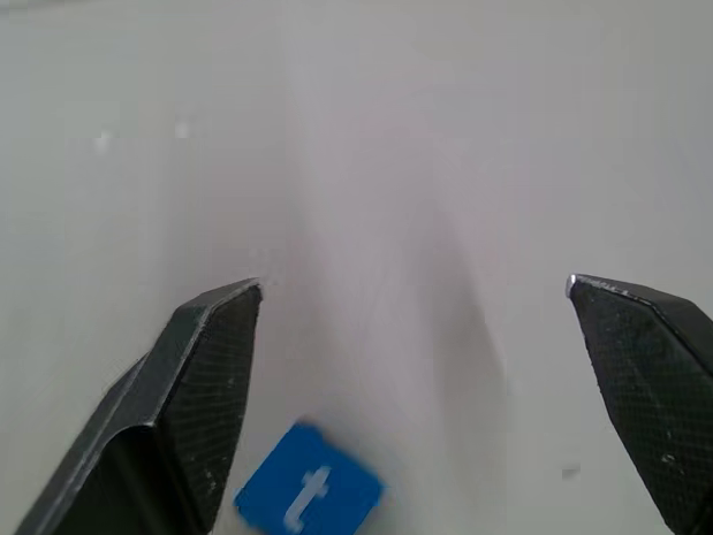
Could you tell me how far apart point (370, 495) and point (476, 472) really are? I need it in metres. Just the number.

0.030

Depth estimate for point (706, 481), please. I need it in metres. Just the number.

0.061

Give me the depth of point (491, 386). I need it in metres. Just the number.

0.135

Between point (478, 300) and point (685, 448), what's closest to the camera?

point (685, 448)

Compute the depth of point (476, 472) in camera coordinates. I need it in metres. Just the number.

0.126

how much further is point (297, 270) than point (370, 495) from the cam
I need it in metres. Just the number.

0.030

